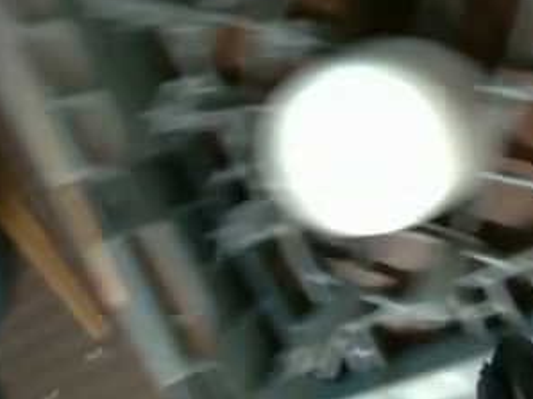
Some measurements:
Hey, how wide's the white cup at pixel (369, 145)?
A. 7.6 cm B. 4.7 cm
A.
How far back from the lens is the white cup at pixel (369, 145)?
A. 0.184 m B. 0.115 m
A.
